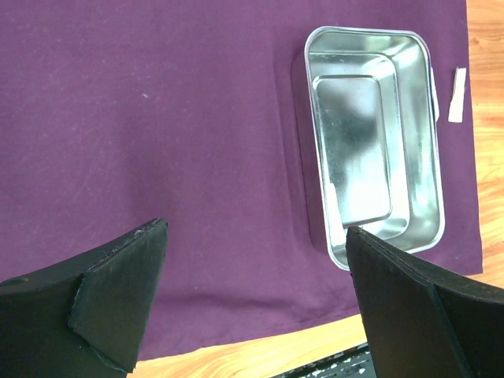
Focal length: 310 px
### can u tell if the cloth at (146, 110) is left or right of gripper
left

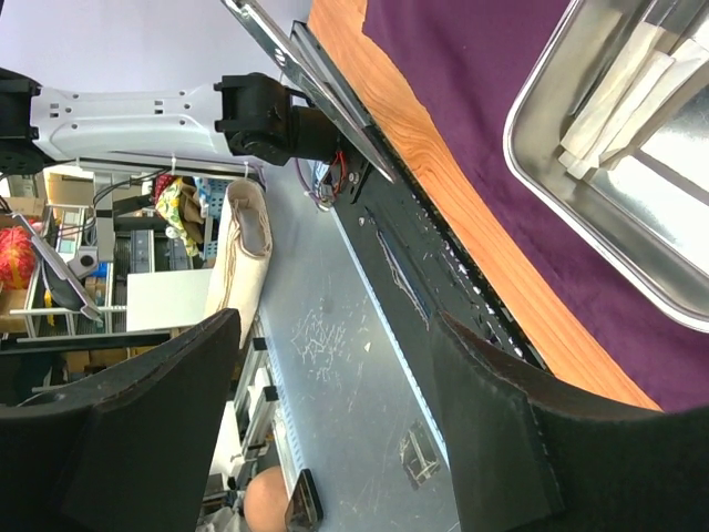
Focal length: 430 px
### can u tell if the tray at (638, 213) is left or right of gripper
right

